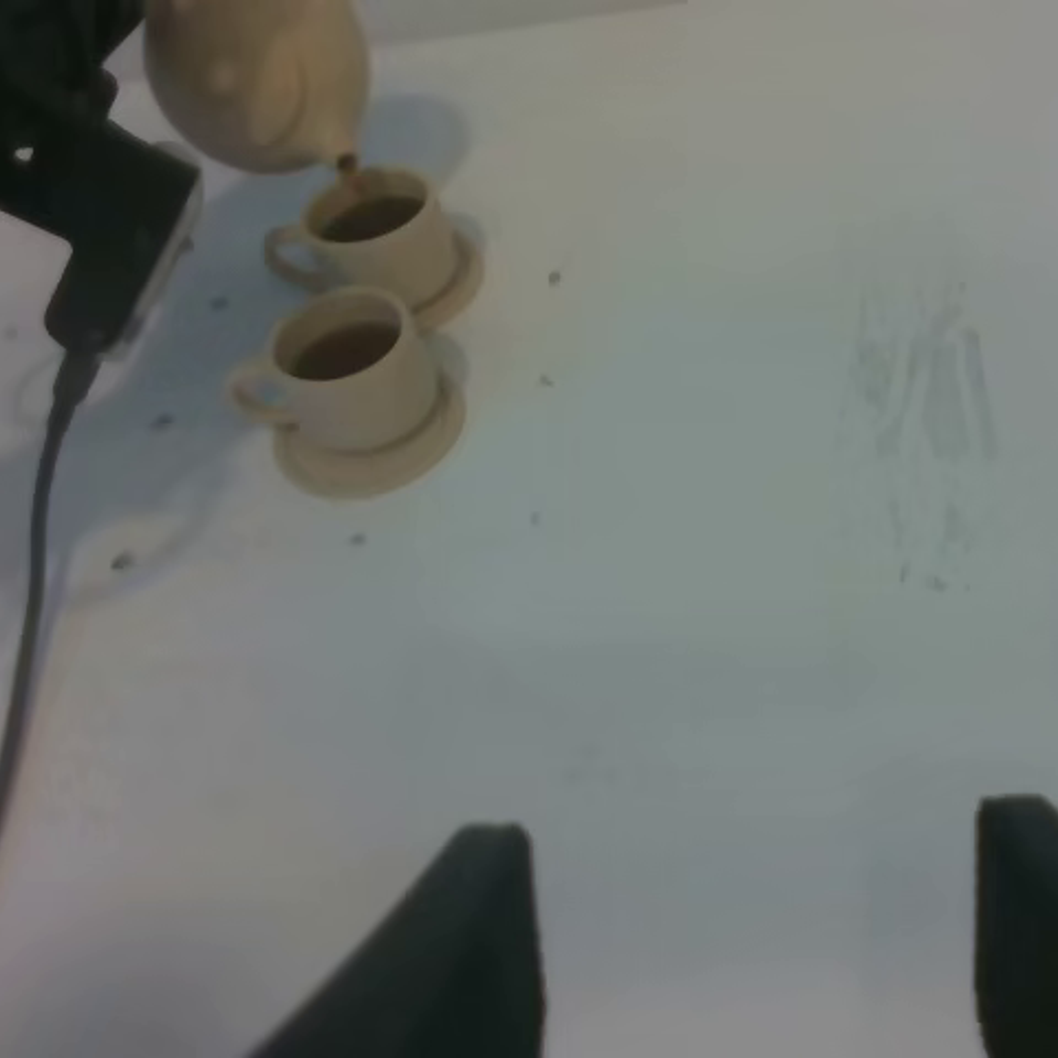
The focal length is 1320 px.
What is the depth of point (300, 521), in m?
0.52
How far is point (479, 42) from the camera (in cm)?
72.8
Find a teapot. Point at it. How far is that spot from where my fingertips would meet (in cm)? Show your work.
Where the fingertips would meet: pixel (734, 878), depth ≈ 12.0 cm
Teapot: pixel (256, 80), depth ≈ 48.6 cm
Ahead = object depth − fingertip depth = 48.6 − 12.0 = 36.6 cm
Right of the fingertips ≈ -15.9 cm
Down from the fingertips ≈ -19.6 cm
Straight-line distance = √(ahead² + right² + down²) = √(36.6² + (-15.9)² + (-19.6)²) = 44.5 cm
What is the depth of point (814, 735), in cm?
42.4
